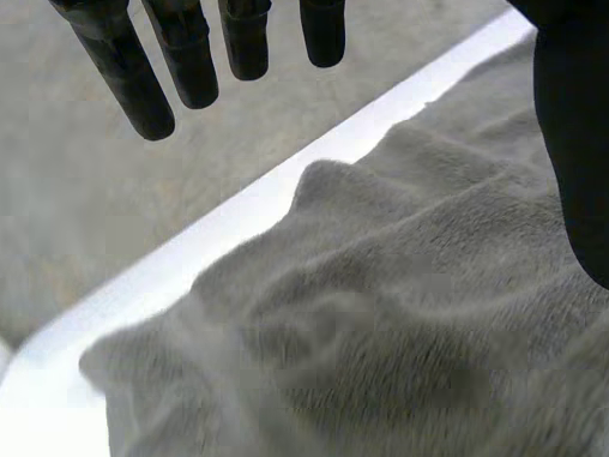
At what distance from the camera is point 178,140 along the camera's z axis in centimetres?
65.2

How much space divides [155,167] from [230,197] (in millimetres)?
110

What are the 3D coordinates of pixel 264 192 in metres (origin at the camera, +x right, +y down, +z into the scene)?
(-0.052, -0.047, 0.623)

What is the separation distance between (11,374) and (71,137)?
0.976 feet

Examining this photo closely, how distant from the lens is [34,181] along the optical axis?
0.61 meters

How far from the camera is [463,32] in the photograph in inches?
29.71

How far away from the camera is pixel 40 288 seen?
0.64 metres

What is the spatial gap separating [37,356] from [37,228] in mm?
161

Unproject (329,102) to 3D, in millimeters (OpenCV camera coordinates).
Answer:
(38, -189, 710)

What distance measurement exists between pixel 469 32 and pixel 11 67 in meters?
0.65

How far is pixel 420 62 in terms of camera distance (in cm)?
74.2

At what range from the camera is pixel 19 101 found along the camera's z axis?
0.58 metres

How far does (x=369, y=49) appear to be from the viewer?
710 mm

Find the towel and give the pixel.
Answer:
(406, 368)

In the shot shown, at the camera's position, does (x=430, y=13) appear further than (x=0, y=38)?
Yes

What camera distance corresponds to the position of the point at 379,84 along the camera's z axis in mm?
728
